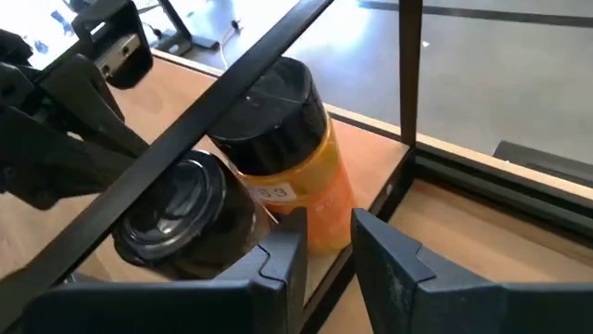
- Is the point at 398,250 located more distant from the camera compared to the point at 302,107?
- no
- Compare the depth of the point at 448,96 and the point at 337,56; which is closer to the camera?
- the point at 448,96
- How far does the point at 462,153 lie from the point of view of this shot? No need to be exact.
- 219 mm
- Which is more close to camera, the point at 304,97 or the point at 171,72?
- the point at 304,97
